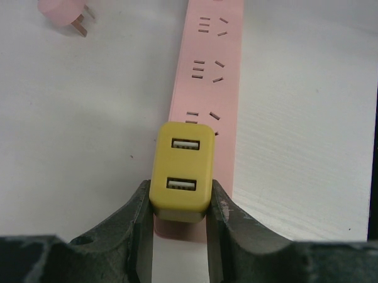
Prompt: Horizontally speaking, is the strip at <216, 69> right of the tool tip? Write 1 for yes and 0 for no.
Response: 1

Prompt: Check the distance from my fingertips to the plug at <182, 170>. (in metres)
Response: 0.037 metres.

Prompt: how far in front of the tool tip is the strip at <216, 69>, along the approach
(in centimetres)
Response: 8.3 centimetres.

